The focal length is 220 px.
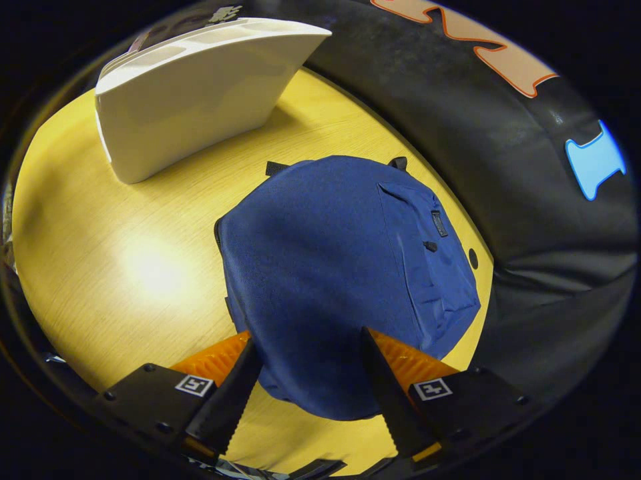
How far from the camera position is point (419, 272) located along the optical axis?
0.779ft

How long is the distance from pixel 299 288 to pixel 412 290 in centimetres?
13.7

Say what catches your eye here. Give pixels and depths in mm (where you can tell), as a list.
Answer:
- bookshelf (193,87)
- table (112,266)
- blue schoolbag (346,266): 189 mm

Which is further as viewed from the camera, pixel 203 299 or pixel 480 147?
pixel 480 147

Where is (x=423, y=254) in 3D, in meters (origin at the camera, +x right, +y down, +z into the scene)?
(0.135, 0.020, 0.256)

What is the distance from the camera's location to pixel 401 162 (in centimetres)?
34.6

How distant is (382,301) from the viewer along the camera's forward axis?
194mm

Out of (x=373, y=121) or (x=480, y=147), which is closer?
(x=480, y=147)

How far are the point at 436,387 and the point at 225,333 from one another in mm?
162

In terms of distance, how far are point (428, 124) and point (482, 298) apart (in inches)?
17.88

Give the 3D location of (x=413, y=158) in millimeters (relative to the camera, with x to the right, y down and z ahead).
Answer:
(202, -204, 404)

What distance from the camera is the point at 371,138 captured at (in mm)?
353

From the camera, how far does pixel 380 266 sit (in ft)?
0.69

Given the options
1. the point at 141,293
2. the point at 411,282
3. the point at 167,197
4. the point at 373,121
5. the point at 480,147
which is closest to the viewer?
the point at 141,293

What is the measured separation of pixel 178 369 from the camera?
0.230 feet

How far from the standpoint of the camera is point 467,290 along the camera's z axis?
0.28 meters

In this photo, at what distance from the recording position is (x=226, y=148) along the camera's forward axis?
0.702 feet

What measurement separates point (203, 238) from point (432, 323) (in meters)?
0.27
